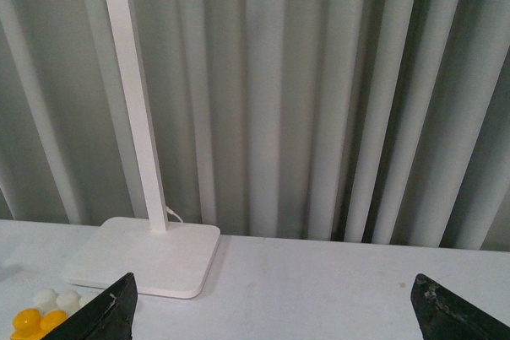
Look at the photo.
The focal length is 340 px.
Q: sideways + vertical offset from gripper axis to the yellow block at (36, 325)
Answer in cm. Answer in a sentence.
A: The alignment correction needed for the yellow block at (36, 325) in the tool frame is 25.5 cm left and 25.7 cm down.
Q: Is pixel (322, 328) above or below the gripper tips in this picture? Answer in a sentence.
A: Pixel (322, 328) appears below the gripper tips in the picture.
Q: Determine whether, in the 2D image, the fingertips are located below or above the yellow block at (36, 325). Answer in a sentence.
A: The fingertips appear above the yellow block at (36, 325) in the 2D image.
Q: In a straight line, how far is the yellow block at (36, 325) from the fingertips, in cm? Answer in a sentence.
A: The separation between the fingertips and the yellow block at (36, 325) measures 41.4 cm.
